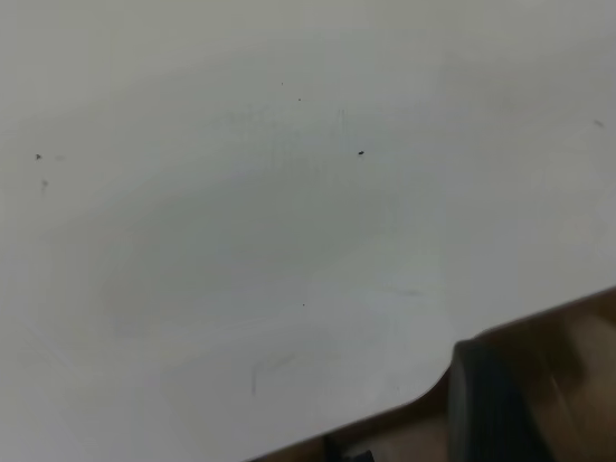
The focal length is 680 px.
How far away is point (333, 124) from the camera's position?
0.456m

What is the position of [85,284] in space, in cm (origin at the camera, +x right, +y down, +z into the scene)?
(-13.8, 3.3, 42.7)

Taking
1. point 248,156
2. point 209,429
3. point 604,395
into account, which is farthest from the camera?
point 604,395

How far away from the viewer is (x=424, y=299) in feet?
1.372

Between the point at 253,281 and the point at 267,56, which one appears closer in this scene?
the point at 253,281

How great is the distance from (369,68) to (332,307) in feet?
0.548

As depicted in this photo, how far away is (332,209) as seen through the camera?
43.8 centimetres

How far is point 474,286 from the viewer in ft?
1.376

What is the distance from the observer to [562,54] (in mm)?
466

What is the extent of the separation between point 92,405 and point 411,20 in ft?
1.071

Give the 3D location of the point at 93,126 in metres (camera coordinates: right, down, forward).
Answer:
(-0.143, -0.069, 0.460)

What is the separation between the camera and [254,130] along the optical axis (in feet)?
1.497

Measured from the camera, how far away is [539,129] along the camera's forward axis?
450 mm

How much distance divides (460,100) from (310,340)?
189 mm

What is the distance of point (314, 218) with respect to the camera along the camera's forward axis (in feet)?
1.431

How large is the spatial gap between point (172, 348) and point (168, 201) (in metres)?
0.095

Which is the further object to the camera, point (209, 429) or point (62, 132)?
point (62, 132)

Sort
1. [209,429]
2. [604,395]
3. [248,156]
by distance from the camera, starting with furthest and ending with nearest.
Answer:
[604,395] → [248,156] → [209,429]

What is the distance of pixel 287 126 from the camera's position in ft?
1.497

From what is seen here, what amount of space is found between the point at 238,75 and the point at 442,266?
189 millimetres

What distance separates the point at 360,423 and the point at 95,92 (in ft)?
0.916

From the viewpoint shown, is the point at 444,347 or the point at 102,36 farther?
the point at 102,36

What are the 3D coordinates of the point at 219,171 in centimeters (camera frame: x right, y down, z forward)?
(-5.8, -3.9, 44.8)
